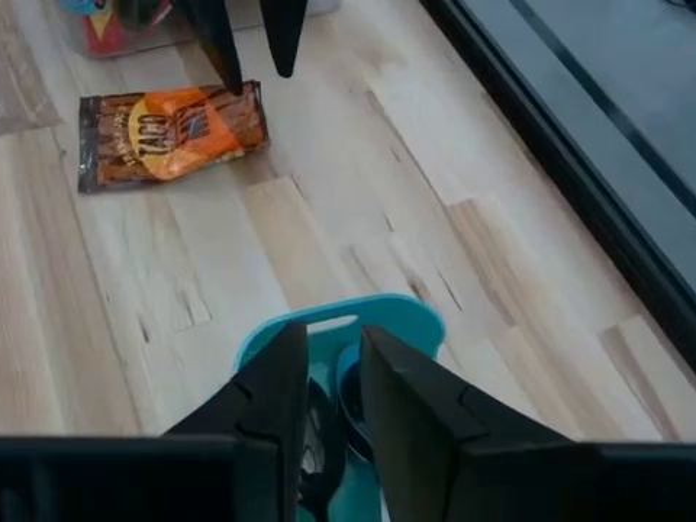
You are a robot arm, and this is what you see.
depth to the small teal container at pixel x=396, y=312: 228 millimetres
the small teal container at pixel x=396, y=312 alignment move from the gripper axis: right: 40 millimetres and down: 46 millimetres
